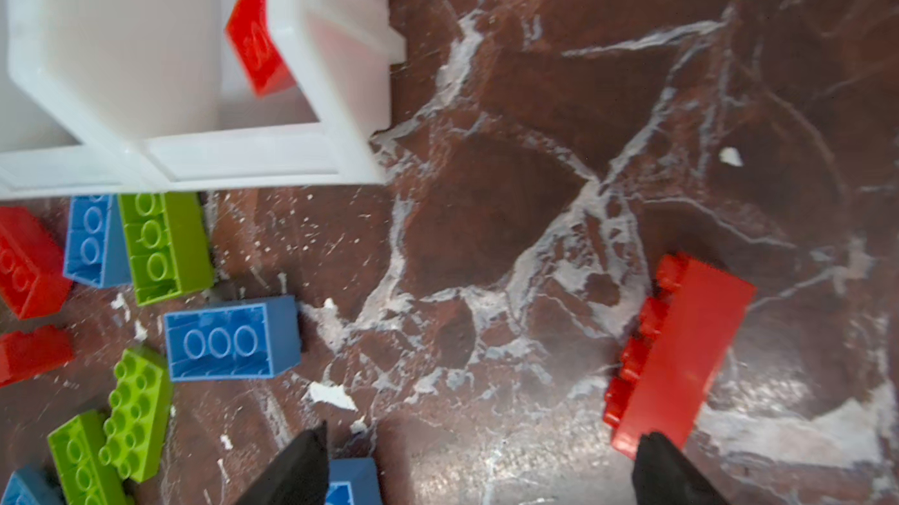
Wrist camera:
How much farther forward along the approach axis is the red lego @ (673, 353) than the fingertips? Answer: 0.040 m more.
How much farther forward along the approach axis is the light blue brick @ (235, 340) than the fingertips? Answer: 0.094 m more.
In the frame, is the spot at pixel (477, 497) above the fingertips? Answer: No.
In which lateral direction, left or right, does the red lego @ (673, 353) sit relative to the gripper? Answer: Right.
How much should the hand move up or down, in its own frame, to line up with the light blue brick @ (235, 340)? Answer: The gripper should go 0.058 m down.
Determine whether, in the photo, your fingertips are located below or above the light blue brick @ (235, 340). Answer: In the photo, the fingertips are below the light blue brick @ (235, 340).
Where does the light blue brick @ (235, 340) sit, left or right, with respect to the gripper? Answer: Left, I think.
